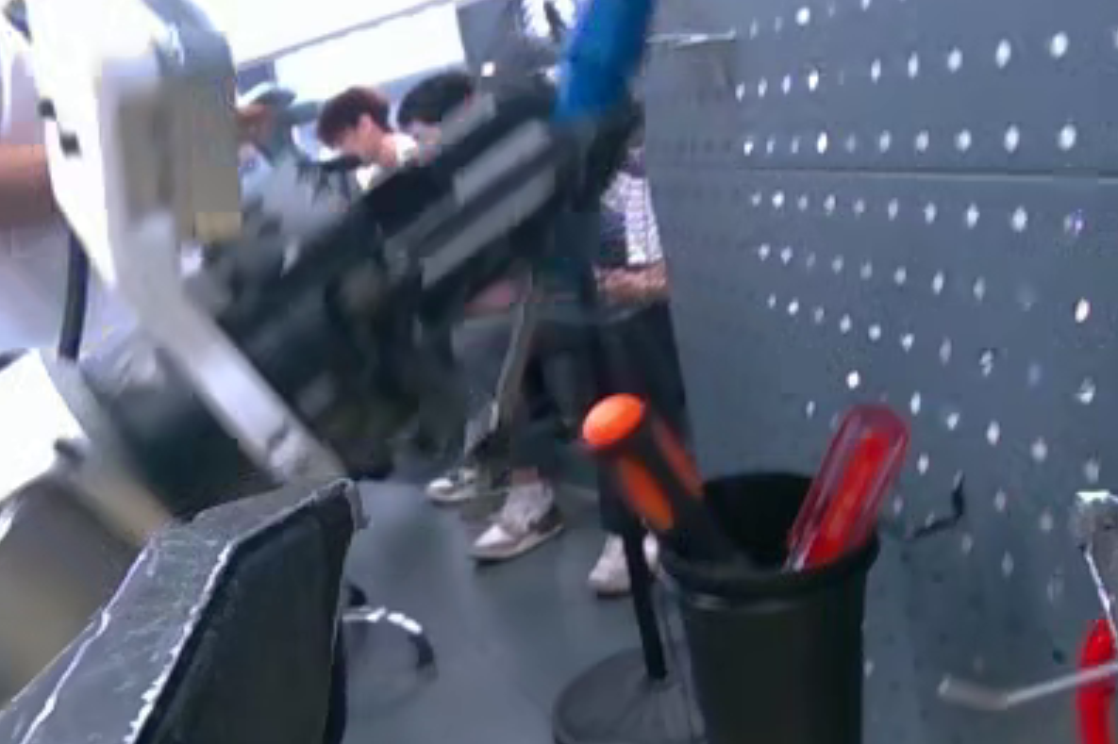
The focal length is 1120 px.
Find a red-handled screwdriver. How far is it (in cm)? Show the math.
Position in the image: (844, 487)
Edges: (814, 568), (888, 409)
Apparent size = √((888 − 814)² + (568 − 409)²) = 175 px
True size ≈ 6.0 cm
Distance = focal length × true size / apparent size = 1120 × 6.0 / 175 = 38.4 cm
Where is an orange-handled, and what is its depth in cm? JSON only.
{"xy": [646, 462], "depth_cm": 38.3}
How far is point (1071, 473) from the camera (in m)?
0.356
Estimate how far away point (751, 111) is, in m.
0.511
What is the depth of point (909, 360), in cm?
43.0
